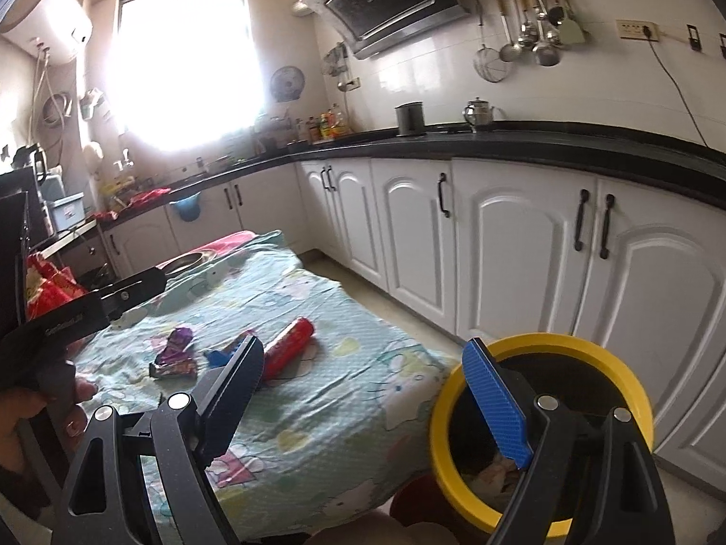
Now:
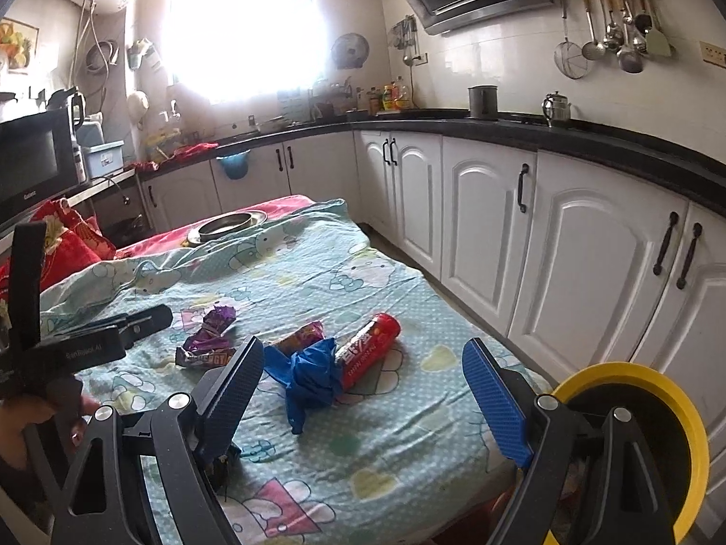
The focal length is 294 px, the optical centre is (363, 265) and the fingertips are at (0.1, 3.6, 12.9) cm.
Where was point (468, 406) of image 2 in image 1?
[366, 379]
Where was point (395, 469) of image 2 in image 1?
[308, 428]
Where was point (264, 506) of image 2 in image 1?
[216, 465]
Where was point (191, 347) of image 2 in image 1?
[160, 361]
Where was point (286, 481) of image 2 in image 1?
[231, 445]
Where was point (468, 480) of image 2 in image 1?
[369, 436]
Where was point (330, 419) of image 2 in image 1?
[261, 398]
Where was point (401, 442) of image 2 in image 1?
[312, 408]
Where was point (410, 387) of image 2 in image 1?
[322, 369]
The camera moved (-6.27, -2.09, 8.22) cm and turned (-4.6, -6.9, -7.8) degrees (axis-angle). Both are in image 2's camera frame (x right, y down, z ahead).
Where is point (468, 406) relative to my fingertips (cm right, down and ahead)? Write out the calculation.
Same point in image 1: (366, 379)
Lens distortion: too large to triangulate
Estimated depth ≈ 21.2 cm
Right of the camera ≈ 8.6 cm
Down from the camera ≈ 11.7 cm
Offset = (right, down, depth) − fingertips = (8.6, 11.7, 21.2) − (0.1, 3.6, 12.9) = (8.5, 8.1, 8.3) cm
Would closing now pinch that exact spot? no
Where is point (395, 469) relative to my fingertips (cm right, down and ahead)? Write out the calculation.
Same point in image 1: (308, 428)
Lens distortion: too large to triangulate
Estimated depth ≈ 17.2 cm
Right of the camera ≈ 2.2 cm
Down from the camera ≈ 14.5 cm
Offset = (right, down, depth) − fingertips = (2.2, 14.5, 17.2) − (0.1, 3.6, 12.9) = (2.1, 10.9, 4.3) cm
Would closing now pinch that exact spot? no
